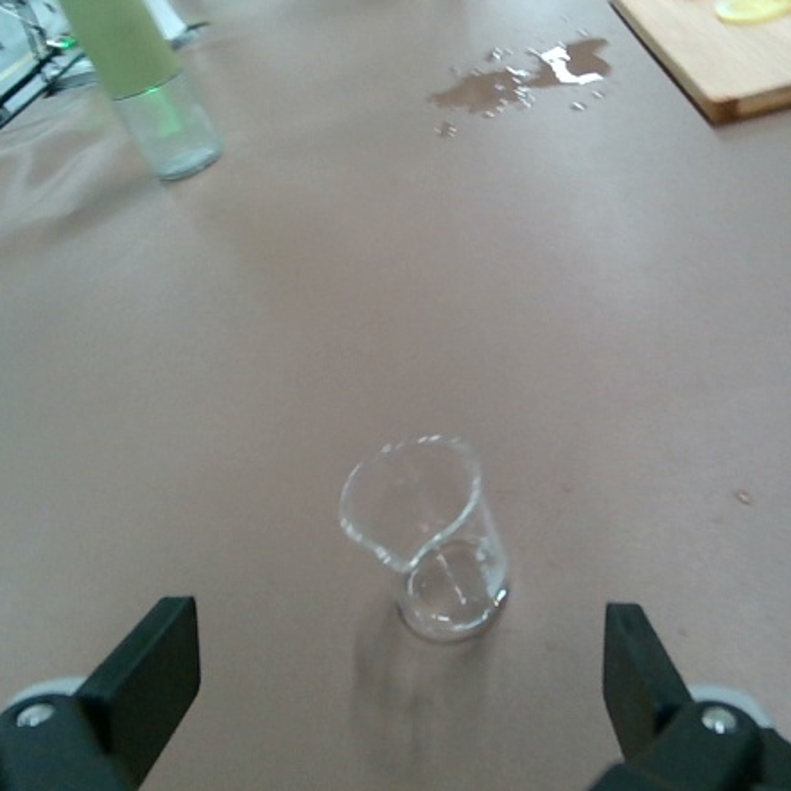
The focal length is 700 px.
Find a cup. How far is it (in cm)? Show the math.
Location: (415, 504)
Endpoints: (375, 557), (492, 522)
Span in pixels = sqrt((492 - 375)^2 + (557 - 522)^2) = 122 px
Physical span ≈ 4.8 cm
Distance from the camera = focal length * physical span / span in pixels = 700 * 4.8 / 122 = 27.5 cm
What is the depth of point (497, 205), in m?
0.465
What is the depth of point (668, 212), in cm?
40.8
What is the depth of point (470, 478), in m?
0.298
